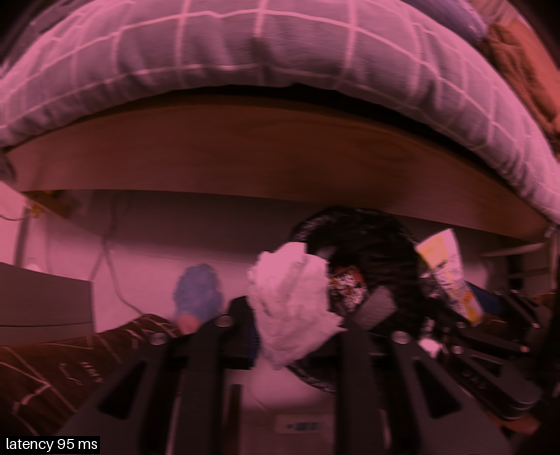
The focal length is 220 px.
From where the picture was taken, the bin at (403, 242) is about 31.5 cm away.
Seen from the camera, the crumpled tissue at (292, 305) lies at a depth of 7.6 cm.
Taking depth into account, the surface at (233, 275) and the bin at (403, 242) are 38.0 cm apart.
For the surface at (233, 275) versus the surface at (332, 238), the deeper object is the surface at (233, 275).
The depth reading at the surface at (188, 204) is 54.3 cm.
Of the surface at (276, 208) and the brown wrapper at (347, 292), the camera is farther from the surface at (276, 208).
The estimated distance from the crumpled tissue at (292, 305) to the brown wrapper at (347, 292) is 35.2 cm.
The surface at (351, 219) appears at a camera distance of 30.3 cm.
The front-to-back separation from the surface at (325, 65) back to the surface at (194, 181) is 17.5 cm.
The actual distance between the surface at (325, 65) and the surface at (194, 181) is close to 22.3 cm.
